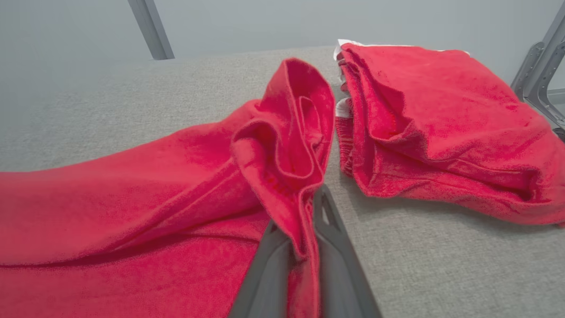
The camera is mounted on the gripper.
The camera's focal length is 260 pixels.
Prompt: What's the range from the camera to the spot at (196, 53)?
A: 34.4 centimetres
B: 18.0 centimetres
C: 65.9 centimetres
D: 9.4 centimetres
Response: C

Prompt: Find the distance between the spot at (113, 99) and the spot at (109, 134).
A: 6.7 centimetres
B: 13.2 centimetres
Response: A

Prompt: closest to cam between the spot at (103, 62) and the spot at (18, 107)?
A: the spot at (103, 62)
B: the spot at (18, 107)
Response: B

